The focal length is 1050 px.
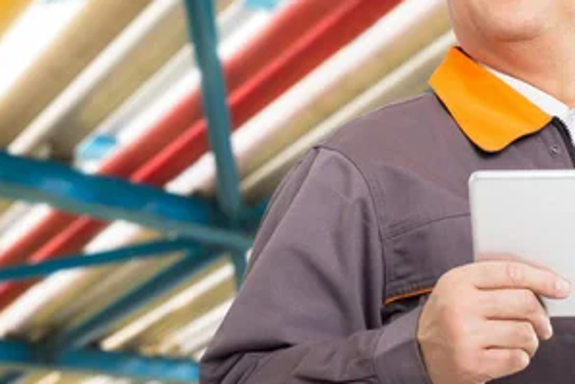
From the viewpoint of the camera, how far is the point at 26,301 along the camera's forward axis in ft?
29.2

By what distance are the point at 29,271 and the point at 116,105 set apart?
1255 mm

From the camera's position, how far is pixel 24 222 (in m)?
7.70

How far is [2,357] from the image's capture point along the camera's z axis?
918 cm

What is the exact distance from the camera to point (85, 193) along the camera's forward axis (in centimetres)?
597

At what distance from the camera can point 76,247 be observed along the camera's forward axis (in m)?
7.46

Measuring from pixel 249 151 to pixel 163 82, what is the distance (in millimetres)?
774

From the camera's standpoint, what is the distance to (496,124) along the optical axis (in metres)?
1.57

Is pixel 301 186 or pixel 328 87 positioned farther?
pixel 328 87

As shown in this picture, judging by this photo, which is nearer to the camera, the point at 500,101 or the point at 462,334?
the point at 462,334

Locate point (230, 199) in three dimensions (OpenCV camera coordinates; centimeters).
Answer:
(-32, 4, 585)

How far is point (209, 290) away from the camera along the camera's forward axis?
8903mm

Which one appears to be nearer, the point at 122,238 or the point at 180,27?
the point at 180,27

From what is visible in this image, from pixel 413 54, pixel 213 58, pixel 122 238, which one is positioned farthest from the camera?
pixel 122 238

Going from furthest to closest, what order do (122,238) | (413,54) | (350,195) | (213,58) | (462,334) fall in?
(122,238), (413,54), (213,58), (350,195), (462,334)

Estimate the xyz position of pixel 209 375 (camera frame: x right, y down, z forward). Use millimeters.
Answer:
(-104, 242, 1396)

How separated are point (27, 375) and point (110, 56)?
231 inches

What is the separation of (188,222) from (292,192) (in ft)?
15.8

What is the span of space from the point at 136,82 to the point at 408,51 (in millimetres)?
1483

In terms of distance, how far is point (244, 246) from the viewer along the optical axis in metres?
6.52

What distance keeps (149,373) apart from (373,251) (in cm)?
915

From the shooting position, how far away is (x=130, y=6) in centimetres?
499

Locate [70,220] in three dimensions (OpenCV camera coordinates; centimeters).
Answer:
(-150, 20, 719)
